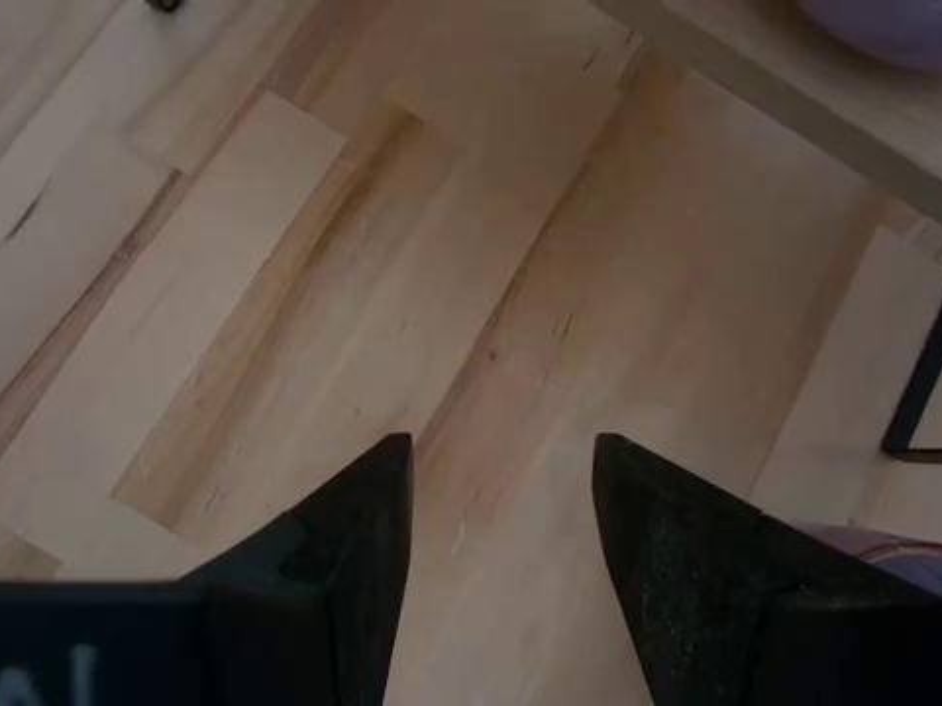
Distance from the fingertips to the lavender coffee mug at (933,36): 0.123m.
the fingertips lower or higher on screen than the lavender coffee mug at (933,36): Lower.
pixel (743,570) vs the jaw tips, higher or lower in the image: Lower.
